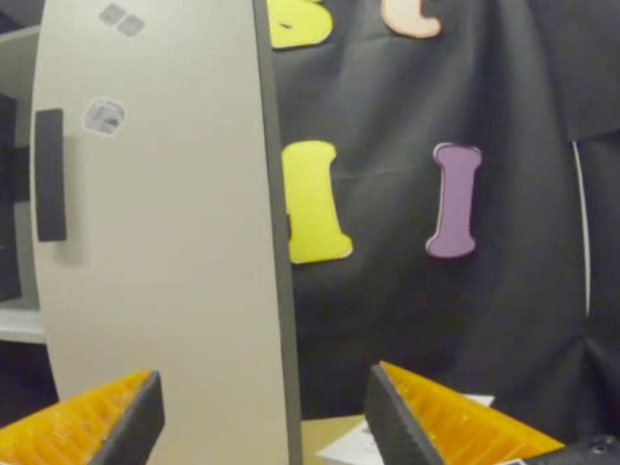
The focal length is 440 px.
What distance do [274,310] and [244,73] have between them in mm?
278

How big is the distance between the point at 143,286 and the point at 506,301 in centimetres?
86.5

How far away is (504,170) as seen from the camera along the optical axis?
0.94m

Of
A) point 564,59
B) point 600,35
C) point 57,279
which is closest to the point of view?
point 57,279

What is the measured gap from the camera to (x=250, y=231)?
1.368ft

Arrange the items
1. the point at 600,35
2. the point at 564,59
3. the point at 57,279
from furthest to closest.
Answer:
the point at 564,59 > the point at 600,35 > the point at 57,279

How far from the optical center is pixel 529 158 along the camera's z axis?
0.93m

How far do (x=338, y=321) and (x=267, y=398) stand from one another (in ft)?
1.74

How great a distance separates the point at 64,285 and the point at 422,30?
98.0cm

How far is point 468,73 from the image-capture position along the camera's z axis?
2.988 feet

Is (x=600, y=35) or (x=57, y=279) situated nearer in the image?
(x=57, y=279)

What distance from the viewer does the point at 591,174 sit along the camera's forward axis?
864 mm

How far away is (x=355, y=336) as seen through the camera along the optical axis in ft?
3.17

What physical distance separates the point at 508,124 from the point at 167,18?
0.83m

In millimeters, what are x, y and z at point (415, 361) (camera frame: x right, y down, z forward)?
(261, 355, 983)

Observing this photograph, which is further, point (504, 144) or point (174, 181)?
point (504, 144)

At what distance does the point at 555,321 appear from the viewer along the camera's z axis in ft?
3.12

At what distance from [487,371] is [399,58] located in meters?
0.89

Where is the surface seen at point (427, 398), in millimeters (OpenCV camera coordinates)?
(38, 59, 123)

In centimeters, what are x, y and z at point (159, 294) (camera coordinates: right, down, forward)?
(-14.6, 7.1, 40.3)

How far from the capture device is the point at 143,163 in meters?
0.40

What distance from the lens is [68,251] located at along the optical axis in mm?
382

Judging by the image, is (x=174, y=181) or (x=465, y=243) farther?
(x=465, y=243)
